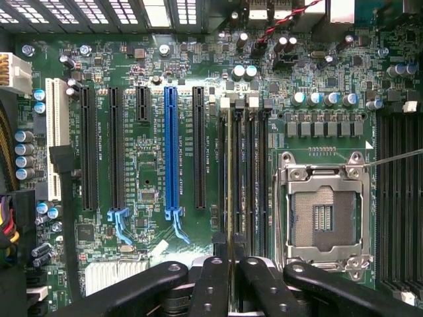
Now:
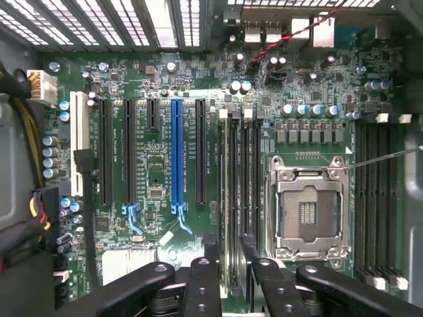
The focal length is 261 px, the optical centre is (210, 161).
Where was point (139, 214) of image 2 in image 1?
[129, 220]
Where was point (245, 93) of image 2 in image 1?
[250, 80]
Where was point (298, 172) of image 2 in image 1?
[311, 170]
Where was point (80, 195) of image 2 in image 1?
[59, 199]
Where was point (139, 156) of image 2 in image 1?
[127, 154]
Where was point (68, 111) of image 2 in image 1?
[44, 101]
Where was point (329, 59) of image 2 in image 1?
[347, 39]
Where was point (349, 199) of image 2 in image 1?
[370, 201]
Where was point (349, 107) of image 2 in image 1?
[370, 96]
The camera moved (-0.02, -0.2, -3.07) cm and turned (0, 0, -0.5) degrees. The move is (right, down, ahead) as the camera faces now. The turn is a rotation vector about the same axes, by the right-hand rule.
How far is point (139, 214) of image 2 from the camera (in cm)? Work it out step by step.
Same point in image 1: (129, 220)
Lens distortion: small
Without the rotation = (129, 220) rotated by (0, 0, 0.5) degrees = (128, 219)
Shift in x = 128 - 139 = -11 px
Pixels from centre = 128 - 210 = -82 px
Depth = (focal length · move right - pixels from centre · move ahead) / shift = (261 · (-0.02) - (-82) · (-3.07)) / (-11) = (-5.22 - 251.74) / (-11) = -256.96 / (-11) = 23.4 cm
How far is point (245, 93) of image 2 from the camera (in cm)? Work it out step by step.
Same point in image 1: (250, 80)
Lens distortion: small
Without the rotation = (250, 80) rotated by (0, 0, 0.5) degrees = (251, 80)
Shift in y = 80 - 93 = -13 px
Pixels from centre = 80 - 161 = -81 px
Depth = (focal length · move down - pixels from centre · move ahead) / shift = (261 · (-0.2) - (-81) · (-3.07)) / (-13) = (-52.2 - 248.67) / (-13) = -300.87 / (-13) = 23.1 cm
